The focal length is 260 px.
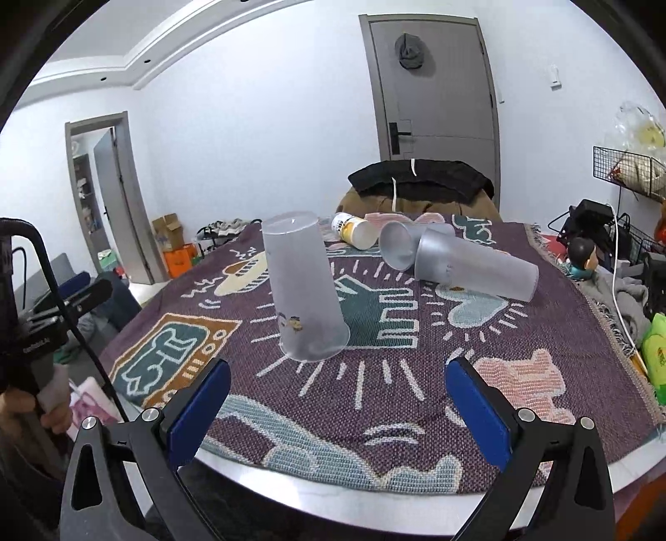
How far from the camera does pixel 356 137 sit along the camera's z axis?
1619mm

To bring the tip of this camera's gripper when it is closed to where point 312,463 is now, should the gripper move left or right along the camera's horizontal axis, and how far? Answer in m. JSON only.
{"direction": "left", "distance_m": 0.021}

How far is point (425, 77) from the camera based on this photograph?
4.149 ft

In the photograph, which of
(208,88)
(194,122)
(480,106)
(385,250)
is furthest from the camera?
(194,122)

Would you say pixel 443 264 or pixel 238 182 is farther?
pixel 238 182

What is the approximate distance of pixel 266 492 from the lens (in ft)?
0.51

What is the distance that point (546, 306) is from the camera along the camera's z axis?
28.8 cm

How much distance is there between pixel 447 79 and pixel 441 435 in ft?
6.59

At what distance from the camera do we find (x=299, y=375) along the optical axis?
266mm

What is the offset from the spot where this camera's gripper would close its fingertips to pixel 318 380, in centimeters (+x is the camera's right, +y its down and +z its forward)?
(-2.0, 6.3, 12.7)

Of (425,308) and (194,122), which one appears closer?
(425,308)

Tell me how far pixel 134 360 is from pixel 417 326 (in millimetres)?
431

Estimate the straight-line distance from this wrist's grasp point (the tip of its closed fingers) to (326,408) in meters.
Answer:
0.13

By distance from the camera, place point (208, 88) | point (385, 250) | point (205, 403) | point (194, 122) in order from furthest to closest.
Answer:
point (194, 122) > point (208, 88) > point (385, 250) > point (205, 403)

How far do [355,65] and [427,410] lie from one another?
6.632 ft

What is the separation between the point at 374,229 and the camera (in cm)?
53.4

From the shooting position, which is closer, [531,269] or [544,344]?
[544,344]

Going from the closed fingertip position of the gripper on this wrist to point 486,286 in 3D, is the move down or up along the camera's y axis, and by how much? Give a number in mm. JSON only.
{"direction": "up", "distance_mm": 35}

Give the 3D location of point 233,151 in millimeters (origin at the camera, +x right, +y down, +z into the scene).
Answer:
(-874, -1143, 1833)

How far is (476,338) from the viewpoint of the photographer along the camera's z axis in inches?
10.69

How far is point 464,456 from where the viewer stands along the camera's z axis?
15.7cm

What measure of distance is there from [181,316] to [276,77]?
1.97 m

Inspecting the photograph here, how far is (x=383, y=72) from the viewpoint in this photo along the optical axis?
1.31 meters

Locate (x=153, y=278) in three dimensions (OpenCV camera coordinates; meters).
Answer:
(-2.240, -0.097, 2.553)

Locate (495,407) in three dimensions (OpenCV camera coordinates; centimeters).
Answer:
(5.3, 4.1, 6.7)

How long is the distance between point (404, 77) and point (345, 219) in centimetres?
156.7

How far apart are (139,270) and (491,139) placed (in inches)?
152.12
